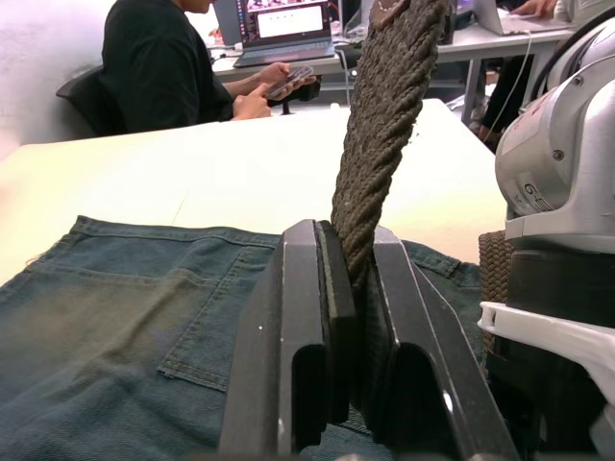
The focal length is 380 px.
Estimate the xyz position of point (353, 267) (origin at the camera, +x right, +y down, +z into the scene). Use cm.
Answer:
(0.9, 0.7, 7.0)

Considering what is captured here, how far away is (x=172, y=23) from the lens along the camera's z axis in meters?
0.894

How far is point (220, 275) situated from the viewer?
14.19 inches

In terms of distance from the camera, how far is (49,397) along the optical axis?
0.829ft

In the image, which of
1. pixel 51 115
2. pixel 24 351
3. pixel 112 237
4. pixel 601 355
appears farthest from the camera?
pixel 51 115

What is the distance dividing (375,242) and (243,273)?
29.7 centimetres

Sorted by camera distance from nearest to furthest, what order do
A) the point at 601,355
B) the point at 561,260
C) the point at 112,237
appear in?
1. the point at 601,355
2. the point at 561,260
3. the point at 112,237

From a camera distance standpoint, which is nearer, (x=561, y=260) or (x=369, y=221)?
(x=369, y=221)

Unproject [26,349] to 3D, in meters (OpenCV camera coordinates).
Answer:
(-0.231, 0.100, 0.310)

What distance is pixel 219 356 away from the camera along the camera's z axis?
28.1cm

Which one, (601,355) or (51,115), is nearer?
(601,355)

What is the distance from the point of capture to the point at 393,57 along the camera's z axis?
0.249 ft

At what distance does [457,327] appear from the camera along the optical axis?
0.202 ft

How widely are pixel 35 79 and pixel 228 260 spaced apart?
77.9cm

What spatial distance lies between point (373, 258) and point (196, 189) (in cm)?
49.6

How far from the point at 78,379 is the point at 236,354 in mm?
268

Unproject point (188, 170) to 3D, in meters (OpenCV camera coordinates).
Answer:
(-0.184, -0.092, 0.597)

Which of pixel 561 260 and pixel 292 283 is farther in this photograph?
pixel 561 260

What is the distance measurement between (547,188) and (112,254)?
0.409m

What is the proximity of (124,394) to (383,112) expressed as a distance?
0.861 ft

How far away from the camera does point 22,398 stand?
0.260 metres

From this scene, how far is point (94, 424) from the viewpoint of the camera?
0.231 m

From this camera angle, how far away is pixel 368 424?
0.066 m
